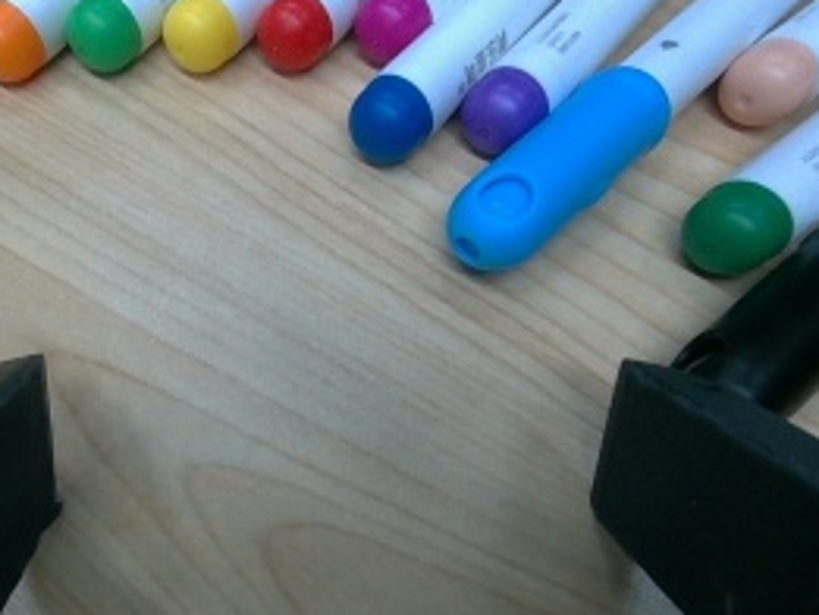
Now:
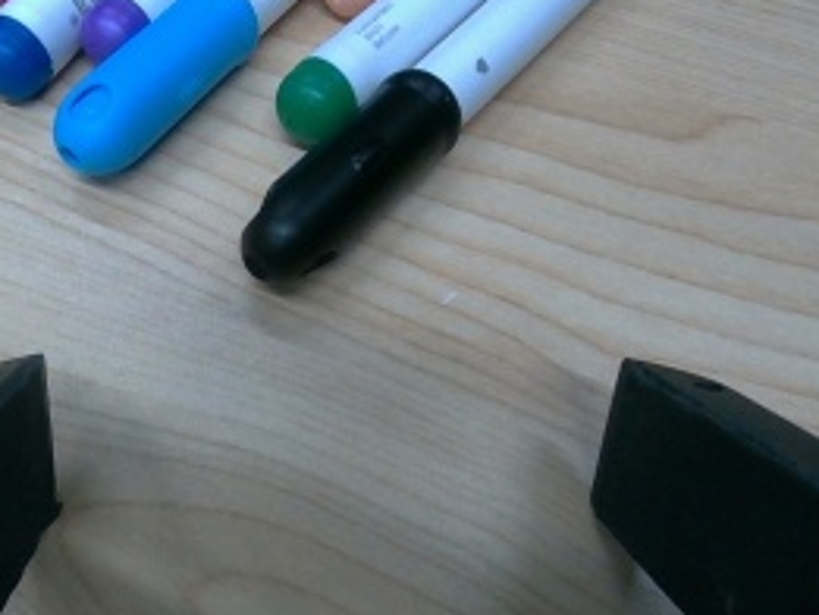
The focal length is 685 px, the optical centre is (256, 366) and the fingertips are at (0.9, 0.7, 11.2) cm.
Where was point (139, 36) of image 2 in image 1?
[552, 126]
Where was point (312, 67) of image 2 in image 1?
[742, 191]
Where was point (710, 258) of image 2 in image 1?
out of view
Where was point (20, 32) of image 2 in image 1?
[411, 96]
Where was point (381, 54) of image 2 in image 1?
out of view
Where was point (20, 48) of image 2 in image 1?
[407, 113]
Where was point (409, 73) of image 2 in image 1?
out of view
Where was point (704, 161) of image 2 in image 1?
out of view
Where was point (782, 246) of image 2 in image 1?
out of view
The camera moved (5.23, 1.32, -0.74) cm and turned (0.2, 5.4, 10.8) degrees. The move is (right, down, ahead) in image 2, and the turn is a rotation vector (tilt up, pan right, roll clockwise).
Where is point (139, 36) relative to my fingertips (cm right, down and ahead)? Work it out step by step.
Same point in image 1: (552, 126)
Lens distortion: small
Corrected for the turn = (552, 126) rotated by (-0.2, -5.4, -10.8) degrees = (431, 93)
Disparity in x = 431 - 139 = 292 px
Pixels from centre = 431 - 256 = 175 px
Depth = (focal length × move right - pixels from centre × move ahead) / disparity = (685 × 5.23 - 175 × (-0.74)) / 292 = (3582.55 - (-129.5)) / 292 = 3712.05 / 292 = 12.7 cm
Right of the camera = (x - centre x) × depth / focal length = (139 - 256) × 12.7 / 685 = -2.2 cm
Down from the camera = (y - centre y) × depth / focal length = (36 - 366) × 12.7 / 685 = -6.1 cm
From the fingertips = (right, down, depth) - fingertips = (-2.2, -6.1, 12.7) - (0.9, 0.7, 11.2) = (-3.1, -6.8, 1.5) cm
Between the fingers? no
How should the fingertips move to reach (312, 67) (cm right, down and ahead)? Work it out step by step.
Same point in image 1: (742, 191)
Lens distortion: small
Corrected for the turn = (742, 191) rotated by (-0.2, -5.4, -10.8) degrees = (613, 126)
Disparity in x = 613 - 312 = 301 px
Pixels from centre = 613 - 256 = 357 px
Depth = (focal length × move right - pixels from centre × move ahead) / disparity = (685 × 5.23 - 357 × (-0.74)) / 301 = (3582.55 - (-264.18)) / 301 = 3846.73 / 301 = 12.8 cm
Right of the camera = (x - centre x) × depth / focal length = (312 - 256) × 12.8 / 685 = 1.0 cm
Down from the camera = (y - centre y) × depth / focal length = (67 - 366) × 12.8 / 685 = -5.6 cm
From the fingertips = (right, down, depth) - fingertips = (1.0, -5.6, 12.8) - (0.9, 0.7, 11.2) = (0.1, -6.3, 1.6) cm
Between the fingers? no
